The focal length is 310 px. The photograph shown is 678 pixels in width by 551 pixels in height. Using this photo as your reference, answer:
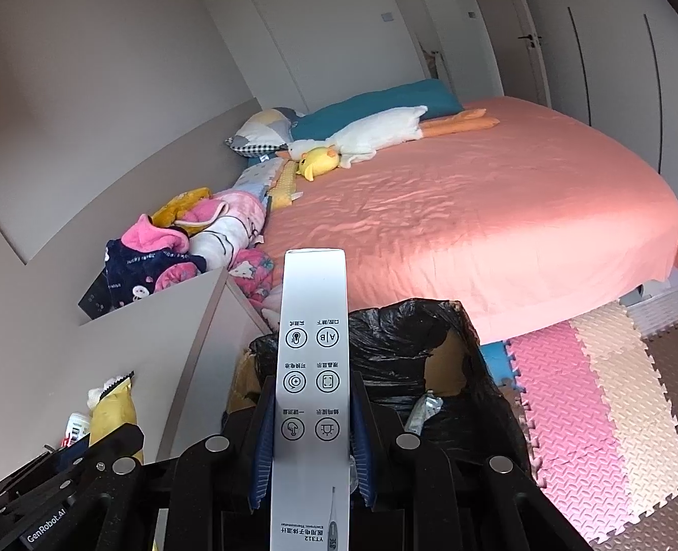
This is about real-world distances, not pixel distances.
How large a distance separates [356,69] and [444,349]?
2.775 meters

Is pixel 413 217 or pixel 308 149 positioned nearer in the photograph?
pixel 413 217

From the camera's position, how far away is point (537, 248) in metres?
0.744

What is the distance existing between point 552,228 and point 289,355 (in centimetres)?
88.6

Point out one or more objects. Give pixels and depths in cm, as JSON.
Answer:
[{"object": "white thermometer box", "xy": [311, 421], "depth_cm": 9.7}]

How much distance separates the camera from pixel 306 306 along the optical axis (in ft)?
0.387

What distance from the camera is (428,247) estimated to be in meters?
0.811

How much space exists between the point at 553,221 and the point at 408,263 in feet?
1.487

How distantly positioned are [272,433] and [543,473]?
0.924m

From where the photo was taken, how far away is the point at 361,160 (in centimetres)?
142.5

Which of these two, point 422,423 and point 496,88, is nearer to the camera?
point 422,423

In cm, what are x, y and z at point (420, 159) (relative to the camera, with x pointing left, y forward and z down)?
(-35.2, 123.3, -49.5)

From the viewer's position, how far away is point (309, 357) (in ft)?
0.351

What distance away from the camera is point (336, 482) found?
0.090 meters

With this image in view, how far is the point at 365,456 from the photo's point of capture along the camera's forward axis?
73 mm

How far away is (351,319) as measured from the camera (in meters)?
0.420

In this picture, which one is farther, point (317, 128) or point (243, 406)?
point (317, 128)

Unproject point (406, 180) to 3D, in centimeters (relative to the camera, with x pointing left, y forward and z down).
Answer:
(-25.7, 112.7, -36.3)
